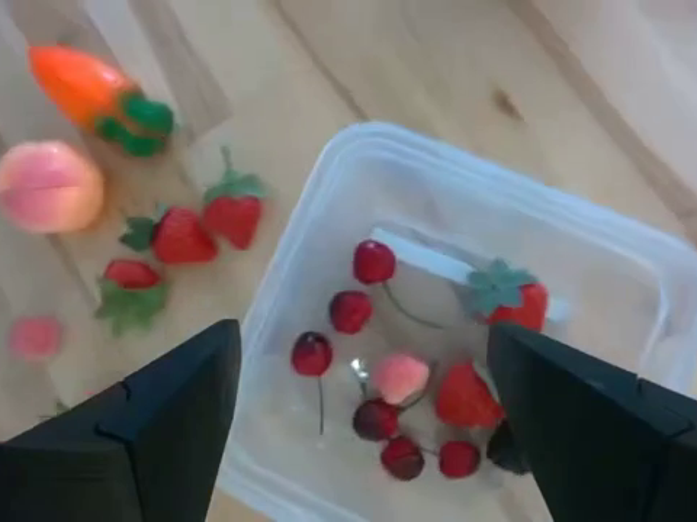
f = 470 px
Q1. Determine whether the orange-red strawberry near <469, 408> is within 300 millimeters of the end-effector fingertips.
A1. Yes.

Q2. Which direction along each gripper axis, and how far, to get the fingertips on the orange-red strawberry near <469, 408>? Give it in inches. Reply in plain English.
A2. The fingertips will meet the orange-red strawberry near <469, 408> after a gripper-frame move of 2.3 inches to the right, 3.9 inches down and 4.0 inches forward.

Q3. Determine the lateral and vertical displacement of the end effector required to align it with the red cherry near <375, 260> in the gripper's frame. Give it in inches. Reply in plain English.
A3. In the gripper's own frame, pointing the fingers straight at the red cherry near <375, 260> calls for a shift of 0.4 inches to the right and 1.3 inches down.

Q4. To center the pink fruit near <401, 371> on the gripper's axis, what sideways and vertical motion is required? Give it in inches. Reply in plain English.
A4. The sideways and vertical offset from the gripper's axis to the pink fruit near <401, 371> is 0.9 inches to the right and 3.3 inches down.

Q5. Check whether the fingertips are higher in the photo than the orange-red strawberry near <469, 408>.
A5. Yes.

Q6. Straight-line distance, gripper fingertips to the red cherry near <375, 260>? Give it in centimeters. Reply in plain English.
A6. Straight-line range from the fingertips to the red cherry near <375, 260>: 14.6 centimeters.

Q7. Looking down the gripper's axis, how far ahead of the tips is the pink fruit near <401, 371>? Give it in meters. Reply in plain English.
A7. Projected onto the approach axis, the distance from the fingertips to the pink fruit near <401, 371> comes to 0.115 meters.

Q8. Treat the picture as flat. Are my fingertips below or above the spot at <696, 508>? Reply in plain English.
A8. In the picture, the fingertips are above the spot at <696, 508>.

